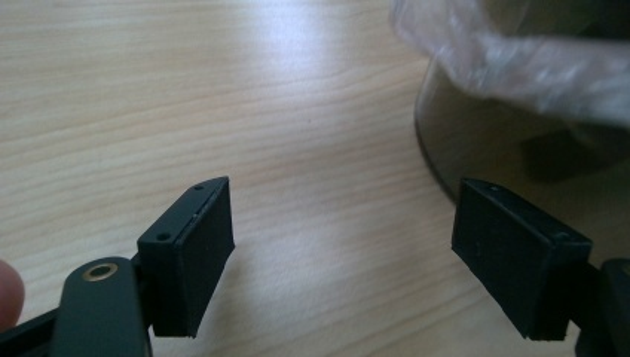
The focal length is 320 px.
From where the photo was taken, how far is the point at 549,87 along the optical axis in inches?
2.87

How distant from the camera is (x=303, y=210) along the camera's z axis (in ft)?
0.412

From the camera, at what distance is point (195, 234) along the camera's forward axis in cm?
6.9

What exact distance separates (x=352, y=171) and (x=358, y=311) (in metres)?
0.056

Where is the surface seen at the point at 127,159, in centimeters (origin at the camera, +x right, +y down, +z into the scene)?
(-7.8, -0.8, 13.3)

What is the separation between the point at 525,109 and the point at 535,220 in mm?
39

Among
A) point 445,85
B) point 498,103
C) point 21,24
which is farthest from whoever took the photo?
point 21,24

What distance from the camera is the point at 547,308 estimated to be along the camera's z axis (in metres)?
0.065

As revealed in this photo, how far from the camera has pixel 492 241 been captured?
0.258 ft

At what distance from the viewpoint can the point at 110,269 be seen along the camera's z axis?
2.40 inches

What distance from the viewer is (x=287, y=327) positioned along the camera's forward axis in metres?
0.102

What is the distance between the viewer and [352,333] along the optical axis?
0.102m

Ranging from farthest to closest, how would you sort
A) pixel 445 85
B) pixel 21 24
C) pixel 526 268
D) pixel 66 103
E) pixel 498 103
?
pixel 21 24 > pixel 66 103 > pixel 445 85 > pixel 498 103 > pixel 526 268

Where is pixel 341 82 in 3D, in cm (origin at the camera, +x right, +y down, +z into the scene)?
(1.3, -5.0, 16.6)

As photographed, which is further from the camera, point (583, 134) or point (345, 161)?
point (345, 161)

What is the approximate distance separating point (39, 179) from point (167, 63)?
0.258 feet

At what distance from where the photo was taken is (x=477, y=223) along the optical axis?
84 millimetres

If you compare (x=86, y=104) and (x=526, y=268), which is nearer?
(x=526, y=268)

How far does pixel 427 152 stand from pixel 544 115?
0.057 m

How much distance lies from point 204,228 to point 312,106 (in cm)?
9.7

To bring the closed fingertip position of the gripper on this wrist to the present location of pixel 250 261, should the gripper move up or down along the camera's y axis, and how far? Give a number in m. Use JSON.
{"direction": "down", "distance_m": 0.022}

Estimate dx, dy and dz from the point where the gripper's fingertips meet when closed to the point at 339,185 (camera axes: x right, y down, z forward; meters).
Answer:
(0.000, -0.005, 0.019)

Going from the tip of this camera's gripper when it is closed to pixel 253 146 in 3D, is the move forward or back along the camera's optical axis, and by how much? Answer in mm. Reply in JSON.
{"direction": "forward", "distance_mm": 27}

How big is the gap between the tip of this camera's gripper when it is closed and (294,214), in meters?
0.022

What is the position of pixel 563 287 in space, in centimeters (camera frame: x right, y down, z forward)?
(4.9, 2.2, 6.4)

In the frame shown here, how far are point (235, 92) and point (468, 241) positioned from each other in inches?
4.79

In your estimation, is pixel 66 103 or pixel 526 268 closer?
pixel 526 268
